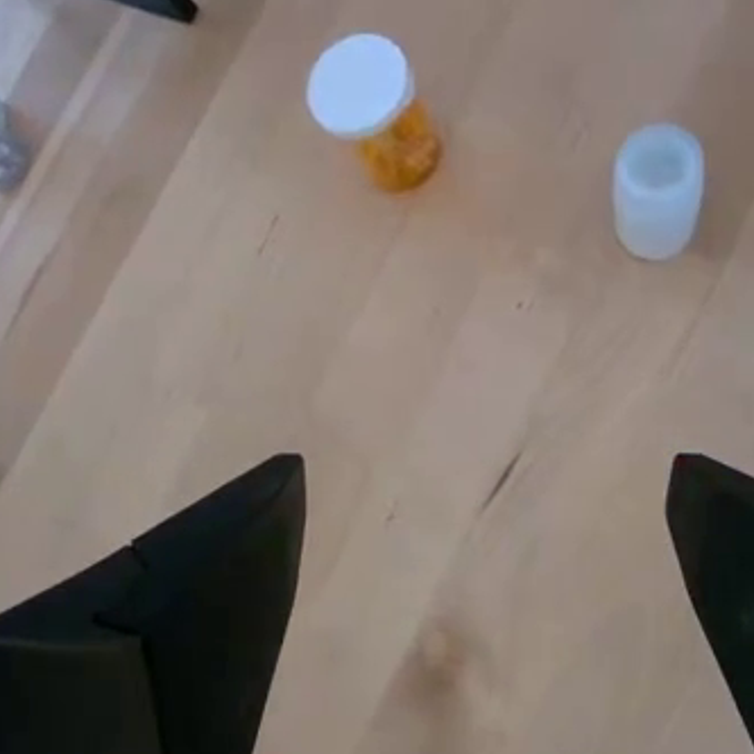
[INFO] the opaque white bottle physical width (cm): 3
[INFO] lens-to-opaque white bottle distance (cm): 27
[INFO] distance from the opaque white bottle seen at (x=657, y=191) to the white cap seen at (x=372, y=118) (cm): 12
